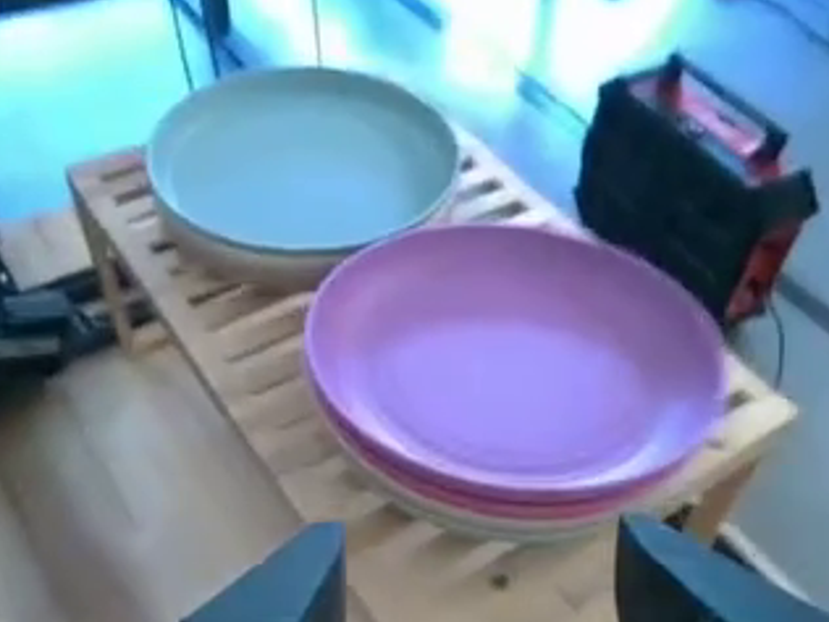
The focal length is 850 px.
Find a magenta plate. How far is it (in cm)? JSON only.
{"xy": [512, 355], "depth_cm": 41.8}
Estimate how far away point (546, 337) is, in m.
0.43
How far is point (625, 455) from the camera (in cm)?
35.7
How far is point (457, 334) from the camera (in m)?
0.43
